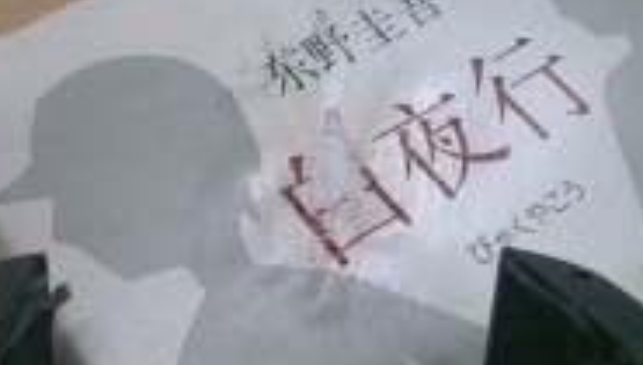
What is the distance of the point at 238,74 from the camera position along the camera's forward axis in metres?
0.12

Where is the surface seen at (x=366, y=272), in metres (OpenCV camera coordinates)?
(0.006, 0.012, 0.103)

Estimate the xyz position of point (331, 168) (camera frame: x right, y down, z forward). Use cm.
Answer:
(0.1, -0.2, 11.4)

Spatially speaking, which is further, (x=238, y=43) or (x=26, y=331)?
(x=238, y=43)

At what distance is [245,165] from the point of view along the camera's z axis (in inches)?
4.33

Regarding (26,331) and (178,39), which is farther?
(178,39)

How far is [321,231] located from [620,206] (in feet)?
0.15

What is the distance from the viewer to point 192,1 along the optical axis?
13.2 centimetres

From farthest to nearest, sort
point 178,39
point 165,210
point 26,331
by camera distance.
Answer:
point 178,39 → point 165,210 → point 26,331

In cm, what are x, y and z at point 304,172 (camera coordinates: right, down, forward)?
(-0.3, -0.1, 11.2)

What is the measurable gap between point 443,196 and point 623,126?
0.04 m

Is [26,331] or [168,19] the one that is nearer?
[26,331]

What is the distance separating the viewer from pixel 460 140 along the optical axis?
0.12 m

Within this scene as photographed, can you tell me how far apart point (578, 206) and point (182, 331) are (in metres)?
0.06

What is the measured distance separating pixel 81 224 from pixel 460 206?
0.179ft

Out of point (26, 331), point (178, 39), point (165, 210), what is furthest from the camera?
point (178, 39)

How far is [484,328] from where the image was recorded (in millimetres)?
103

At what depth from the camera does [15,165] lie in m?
0.10

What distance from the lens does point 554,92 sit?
13.5 centimetres

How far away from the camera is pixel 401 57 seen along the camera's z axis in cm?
13.4

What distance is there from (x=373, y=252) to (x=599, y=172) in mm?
42

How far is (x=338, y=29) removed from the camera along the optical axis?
0.444 feet

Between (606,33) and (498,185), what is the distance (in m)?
0.05
